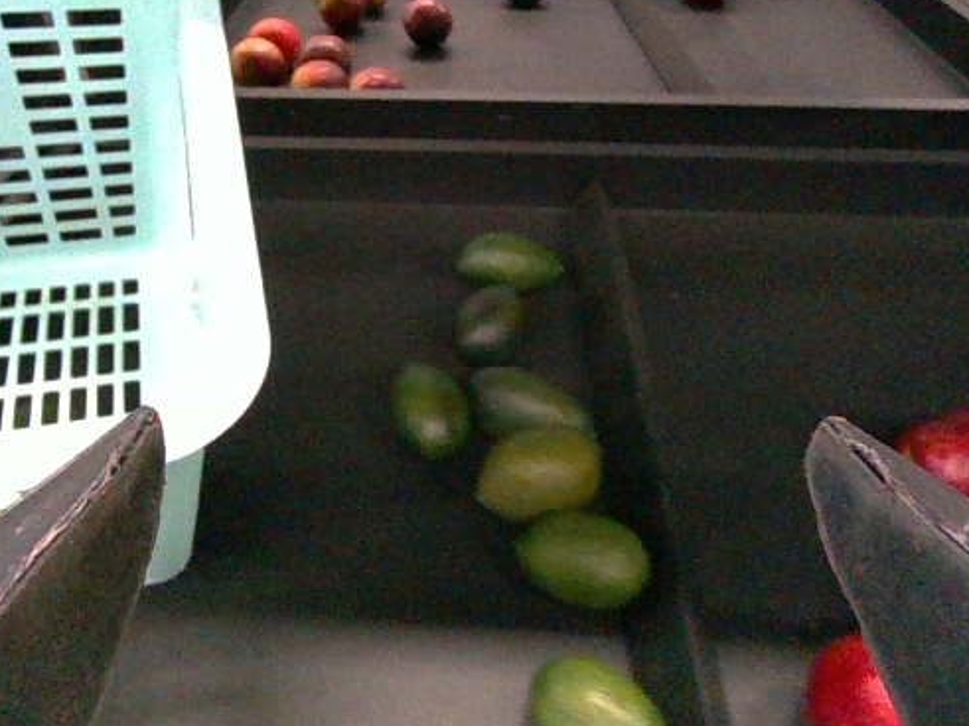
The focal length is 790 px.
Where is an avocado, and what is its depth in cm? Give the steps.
Position in the image: (583, 559)
Endpoints: (520, 537), (648, 580)
Apparent size = sqrt((648 - 520)^2 + (580 - 537)^2) = 135 px
Physical size: about 7.9 cm
Depth = focal length * physical size / apparent size = 790 * 7.9 / 135 = 46.2 cm
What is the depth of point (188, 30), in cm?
33.6
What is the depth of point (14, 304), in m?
0.47
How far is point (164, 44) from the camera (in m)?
0.41
